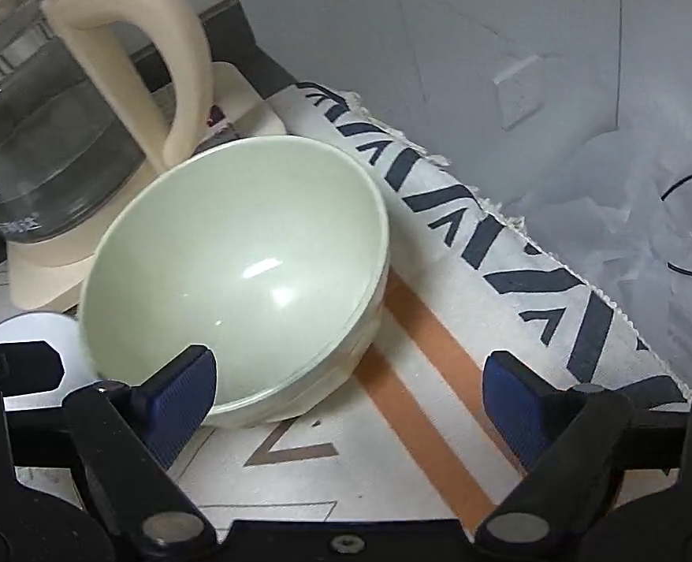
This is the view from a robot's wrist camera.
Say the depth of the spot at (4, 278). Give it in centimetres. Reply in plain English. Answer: It's 40.6 cm away.
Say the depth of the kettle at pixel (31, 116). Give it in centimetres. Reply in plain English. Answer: It's 28.0 cm away.
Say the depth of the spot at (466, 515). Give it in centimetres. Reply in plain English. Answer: It's 23.5 cm away.
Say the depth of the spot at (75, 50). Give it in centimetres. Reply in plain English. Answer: It's 28.0 cm away.
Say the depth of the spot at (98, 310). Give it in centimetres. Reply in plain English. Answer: It's 26.9 cm away.
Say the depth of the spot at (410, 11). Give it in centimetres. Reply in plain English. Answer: It's 59.0 cm away.
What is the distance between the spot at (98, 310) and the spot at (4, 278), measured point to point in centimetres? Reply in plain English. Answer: Roughly 20.1 cm.
